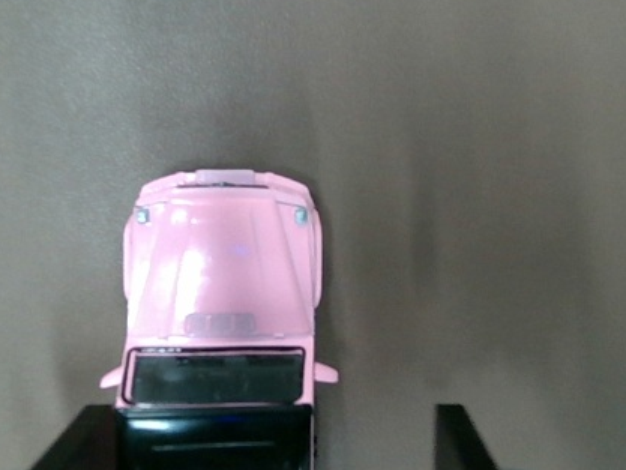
Measure the pink jeep toy near (221, 286) to pixel (488, 150), straight line. Give it in inches.

4 in.

Please give distance of pixel (361, 53) from pixel (87, 17). Give it in inches.

3 in.

Calculate the distance from pixel (63, 102) to pixel (347, 222). Give it in inches.

3 in.

Need depth of pixel (488, 150) from the camera. Give it in inches.

7 in.

please estimate depth for the pink jeep toy near (221, 286)
Give it in inches.

6 in.

From where this photo was taken, how far away is pixel (347, 222) in inches?

7 in.

How much distance lies between pixel (443, 436) and pixel (472, 114), point to point in inches?

4 in.

I need to know which of pixel (443, 436) and pixel (472, 114) is farther from the camera.

Pixel (472, 114).

